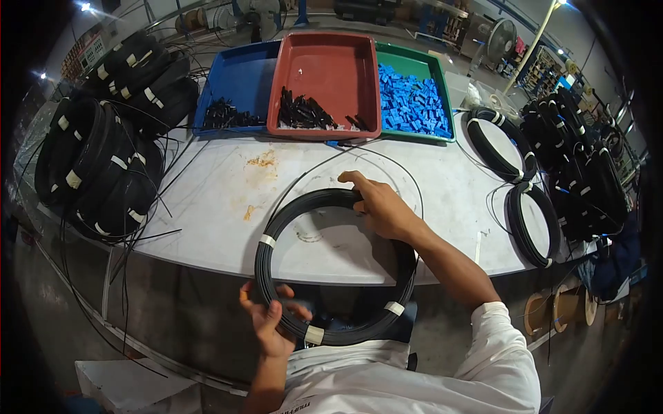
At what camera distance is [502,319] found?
0.209m

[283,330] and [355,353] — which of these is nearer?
[283,330]

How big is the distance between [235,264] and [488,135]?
0.838 m

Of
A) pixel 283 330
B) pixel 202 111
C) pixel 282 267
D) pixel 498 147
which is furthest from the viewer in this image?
pixel 498 147

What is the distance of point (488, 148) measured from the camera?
1.580 ft

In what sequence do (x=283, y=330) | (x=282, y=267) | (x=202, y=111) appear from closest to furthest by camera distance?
1. (x=283, y=330)
2. (x=282, y=267)
3. (x=202, y=111)

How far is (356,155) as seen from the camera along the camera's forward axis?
47.5cm

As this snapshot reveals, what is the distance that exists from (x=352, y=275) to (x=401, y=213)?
0.447 feet

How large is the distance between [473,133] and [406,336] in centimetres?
60.9

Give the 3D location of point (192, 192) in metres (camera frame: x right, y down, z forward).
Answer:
(-0.311, -0.039, 0.411)

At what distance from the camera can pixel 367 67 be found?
0.502 metres

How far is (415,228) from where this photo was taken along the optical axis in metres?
0.292

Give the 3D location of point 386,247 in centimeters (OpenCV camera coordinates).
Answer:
(10.3, 7.0, 37.6)

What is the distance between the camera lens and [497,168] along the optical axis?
477 mm

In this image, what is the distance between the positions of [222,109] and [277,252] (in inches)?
16.64

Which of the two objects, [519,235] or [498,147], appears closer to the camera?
[519,235]

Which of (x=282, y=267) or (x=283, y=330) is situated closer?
(x=283, y=330)

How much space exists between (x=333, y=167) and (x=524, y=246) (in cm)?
52.0

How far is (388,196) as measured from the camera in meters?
0.311

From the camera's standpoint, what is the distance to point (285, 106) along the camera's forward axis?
0.484m

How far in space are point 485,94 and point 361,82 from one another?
0.525 metres

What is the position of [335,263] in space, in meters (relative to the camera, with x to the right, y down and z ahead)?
(0.010, 0.094, 0.362)

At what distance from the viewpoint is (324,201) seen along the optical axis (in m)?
0.363
